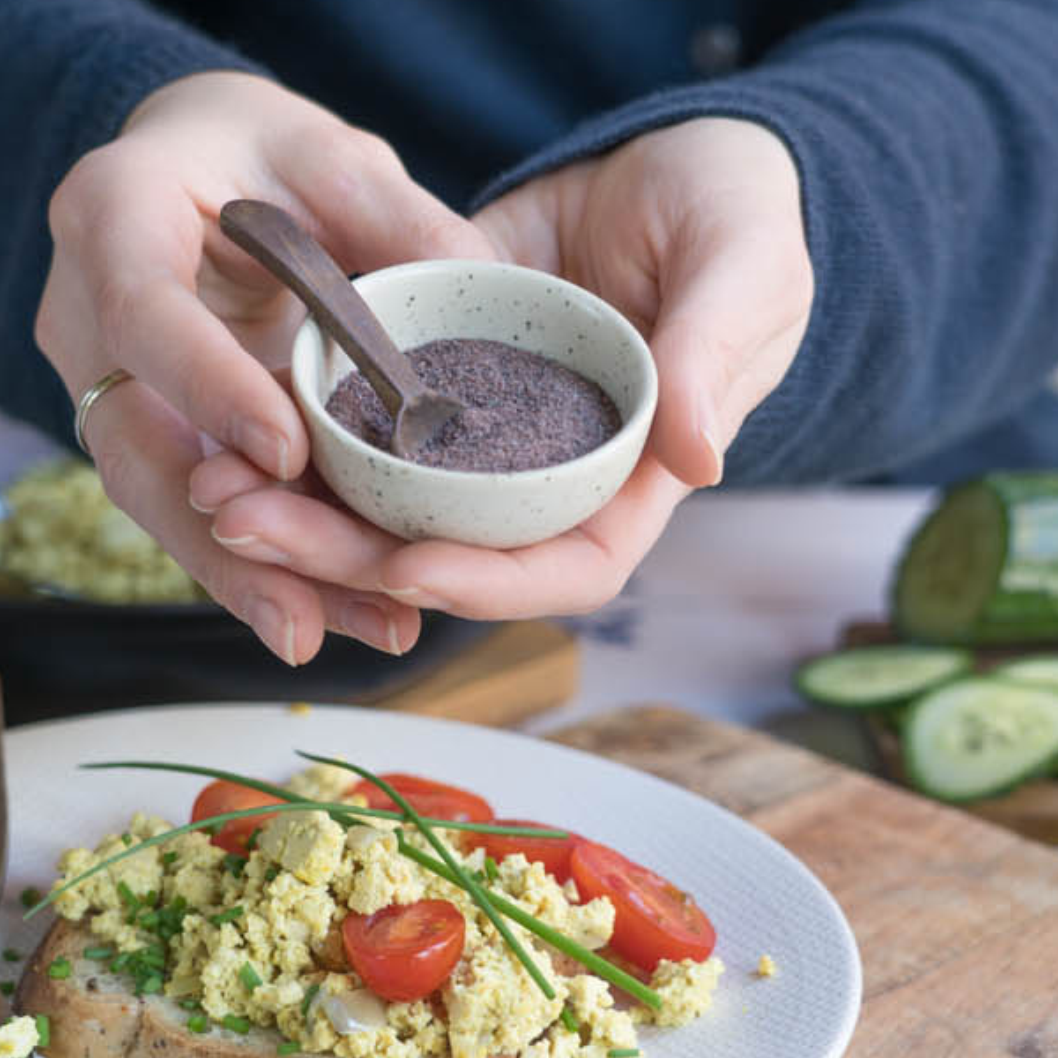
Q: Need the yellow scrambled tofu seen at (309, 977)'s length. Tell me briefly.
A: around 14.3cm
